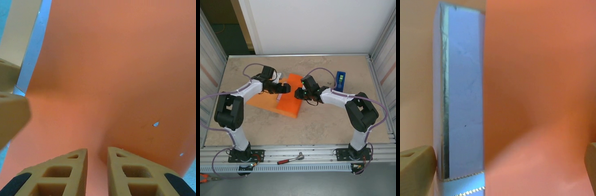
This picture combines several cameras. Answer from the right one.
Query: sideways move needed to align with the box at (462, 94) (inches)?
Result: 0.9 in left.
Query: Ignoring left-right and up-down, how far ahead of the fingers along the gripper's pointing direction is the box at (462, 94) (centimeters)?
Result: Approx. 0.9 cm.
